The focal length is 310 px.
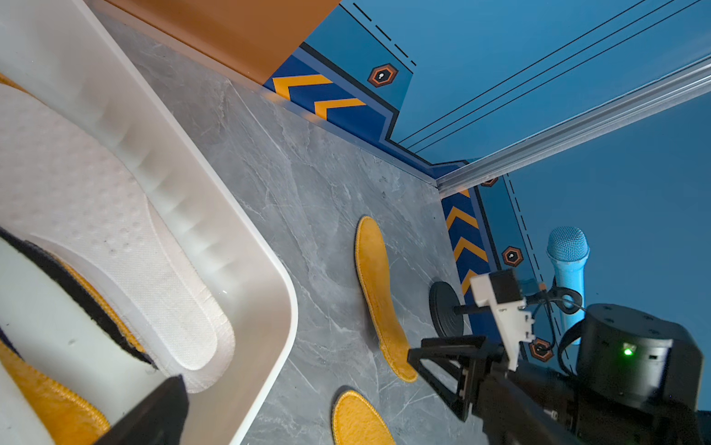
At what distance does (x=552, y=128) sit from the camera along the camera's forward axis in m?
0.709

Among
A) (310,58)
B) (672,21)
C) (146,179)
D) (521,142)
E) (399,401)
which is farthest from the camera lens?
(521,142)

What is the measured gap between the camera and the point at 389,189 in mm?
613

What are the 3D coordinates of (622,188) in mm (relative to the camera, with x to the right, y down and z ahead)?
(536, -65, 653)

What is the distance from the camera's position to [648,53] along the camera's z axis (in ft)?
1.767

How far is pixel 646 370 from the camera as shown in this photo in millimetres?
258

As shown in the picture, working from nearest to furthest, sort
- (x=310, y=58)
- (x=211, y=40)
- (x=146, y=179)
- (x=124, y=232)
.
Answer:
(x=124, y=232)
(x=146, y=179)
(x=211, y=40)
(x=310, y=58)

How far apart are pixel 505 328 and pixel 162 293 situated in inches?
12.73

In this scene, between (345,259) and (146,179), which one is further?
(345,259)

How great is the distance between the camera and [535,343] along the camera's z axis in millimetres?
709

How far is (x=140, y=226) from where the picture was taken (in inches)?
8.74

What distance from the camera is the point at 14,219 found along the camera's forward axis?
0.168m

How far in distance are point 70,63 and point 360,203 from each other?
15.17 inches

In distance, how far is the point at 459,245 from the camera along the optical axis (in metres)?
0.846

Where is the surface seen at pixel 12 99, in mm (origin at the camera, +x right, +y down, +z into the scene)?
(-222, -75, 184)

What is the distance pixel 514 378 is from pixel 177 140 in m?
0.369

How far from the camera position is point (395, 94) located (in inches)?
20.52

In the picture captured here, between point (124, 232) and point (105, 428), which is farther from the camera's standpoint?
point (124, 232)

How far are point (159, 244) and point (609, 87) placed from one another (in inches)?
30.60

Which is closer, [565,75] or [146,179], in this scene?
[146,179]

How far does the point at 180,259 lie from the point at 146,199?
0.051 metres

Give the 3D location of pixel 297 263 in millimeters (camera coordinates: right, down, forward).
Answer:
(-73, 47, 377)

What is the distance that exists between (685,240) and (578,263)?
0.319 m
